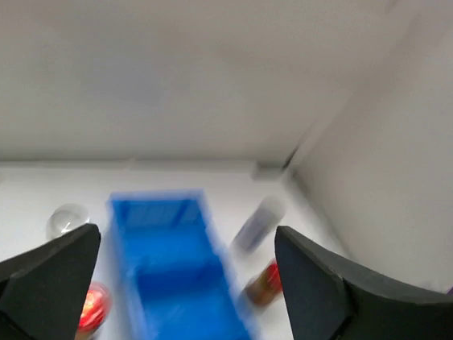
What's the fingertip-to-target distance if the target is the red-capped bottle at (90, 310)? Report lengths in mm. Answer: Around 373 mm to the red-capped bottle at (90, 310).
